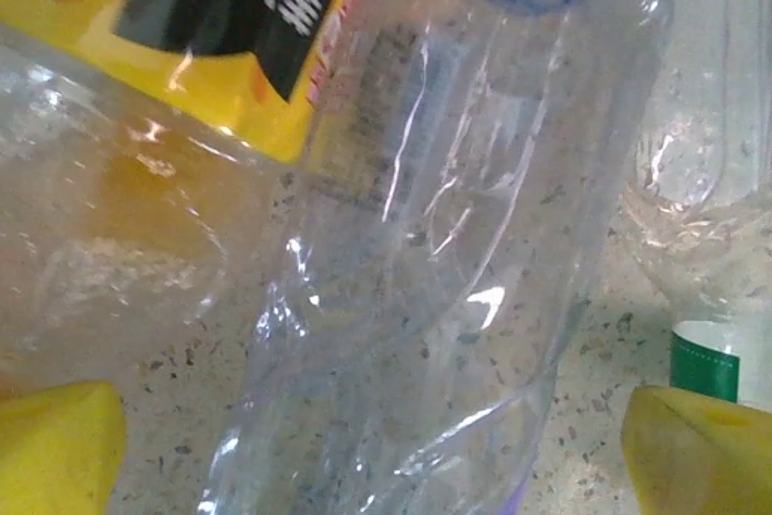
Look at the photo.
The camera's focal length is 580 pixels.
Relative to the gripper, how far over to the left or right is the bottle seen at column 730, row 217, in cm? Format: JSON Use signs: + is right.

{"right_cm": 8.8}

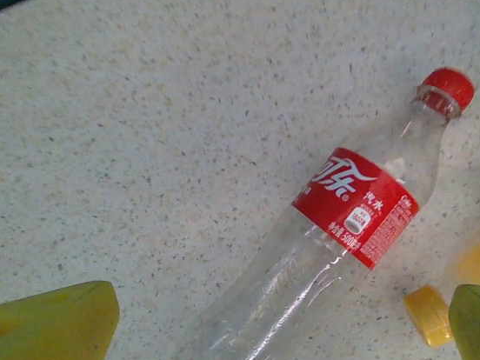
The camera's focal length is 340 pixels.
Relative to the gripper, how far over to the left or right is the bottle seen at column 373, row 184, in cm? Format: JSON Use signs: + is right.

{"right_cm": 4.8}

